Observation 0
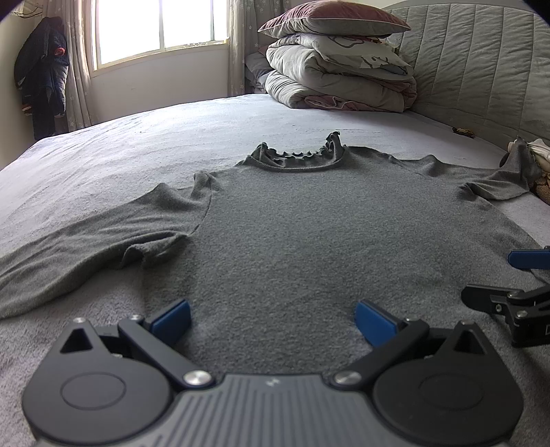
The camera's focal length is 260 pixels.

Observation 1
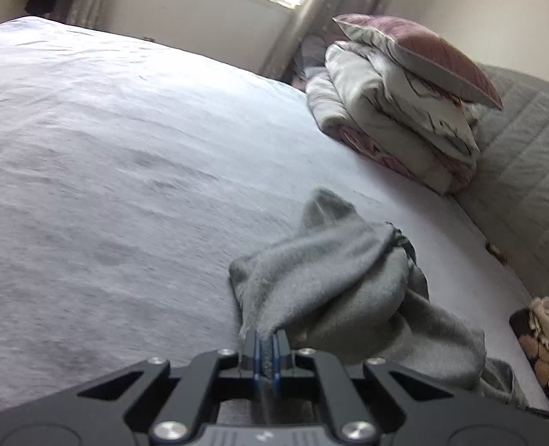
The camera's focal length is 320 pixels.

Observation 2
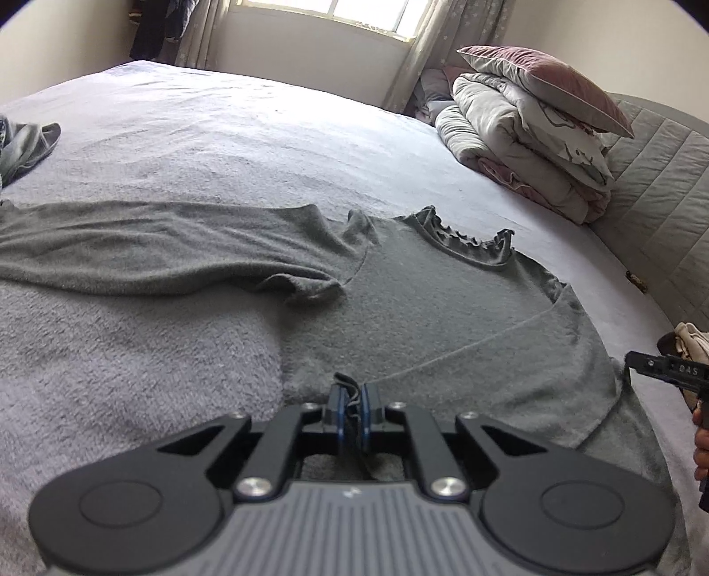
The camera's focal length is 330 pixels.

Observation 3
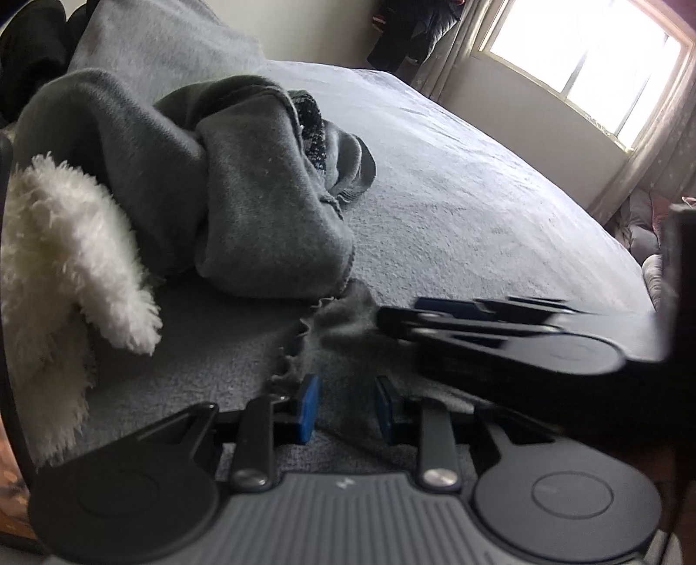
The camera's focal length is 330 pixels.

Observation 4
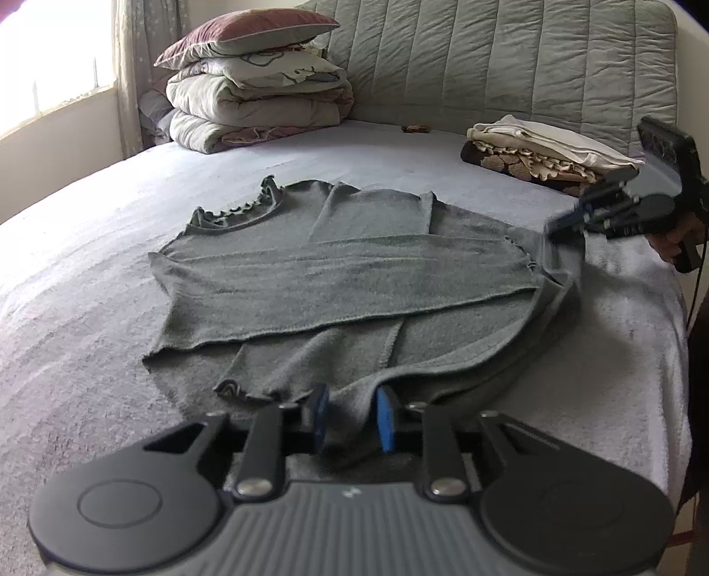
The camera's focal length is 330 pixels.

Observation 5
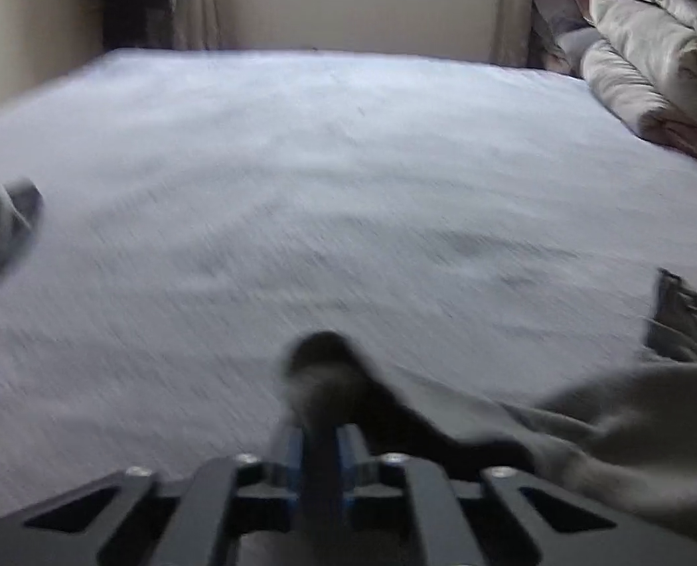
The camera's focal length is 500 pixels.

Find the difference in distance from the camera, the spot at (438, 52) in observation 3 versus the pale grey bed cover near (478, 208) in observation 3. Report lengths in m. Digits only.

1.175

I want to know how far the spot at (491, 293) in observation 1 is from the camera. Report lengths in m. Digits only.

0.523

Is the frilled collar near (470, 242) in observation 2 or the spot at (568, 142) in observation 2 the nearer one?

frilled collar near (470, 242) in observation 2

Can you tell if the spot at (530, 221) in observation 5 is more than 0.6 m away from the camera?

No

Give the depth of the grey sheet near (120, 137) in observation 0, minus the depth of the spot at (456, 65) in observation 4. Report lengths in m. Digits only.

-0.111

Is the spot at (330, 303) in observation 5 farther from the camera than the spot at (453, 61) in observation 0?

No

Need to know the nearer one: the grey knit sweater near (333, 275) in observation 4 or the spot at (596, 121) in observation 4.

grey knit sweater near (333, 275) in observation 4

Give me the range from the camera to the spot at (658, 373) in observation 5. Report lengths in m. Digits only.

0.208

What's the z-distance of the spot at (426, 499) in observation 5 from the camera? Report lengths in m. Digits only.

0.083

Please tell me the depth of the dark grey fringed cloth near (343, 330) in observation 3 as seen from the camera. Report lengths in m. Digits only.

0.186

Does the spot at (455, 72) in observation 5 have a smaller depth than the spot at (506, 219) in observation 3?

No

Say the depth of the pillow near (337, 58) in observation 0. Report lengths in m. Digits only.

0.663

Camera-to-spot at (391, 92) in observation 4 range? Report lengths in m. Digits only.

0.943

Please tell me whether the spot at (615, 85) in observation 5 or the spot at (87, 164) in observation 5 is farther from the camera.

spot at (615, 85) in observation 5

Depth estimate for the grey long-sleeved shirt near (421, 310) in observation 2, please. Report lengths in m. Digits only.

0.256

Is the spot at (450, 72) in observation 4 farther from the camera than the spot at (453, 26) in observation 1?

No

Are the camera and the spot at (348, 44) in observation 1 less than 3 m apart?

Yes

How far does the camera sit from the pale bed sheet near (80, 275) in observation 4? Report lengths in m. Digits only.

0.318

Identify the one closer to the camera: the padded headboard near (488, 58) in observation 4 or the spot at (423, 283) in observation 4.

spot at (423, 283) in observation 4

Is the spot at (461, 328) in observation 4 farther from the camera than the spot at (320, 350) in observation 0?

Yes

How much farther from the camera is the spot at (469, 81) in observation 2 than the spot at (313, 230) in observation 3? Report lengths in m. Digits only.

0.829

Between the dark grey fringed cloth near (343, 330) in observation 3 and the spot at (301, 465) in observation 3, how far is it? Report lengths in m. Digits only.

0.080

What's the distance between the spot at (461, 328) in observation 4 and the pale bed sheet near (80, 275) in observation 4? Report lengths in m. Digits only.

0.441

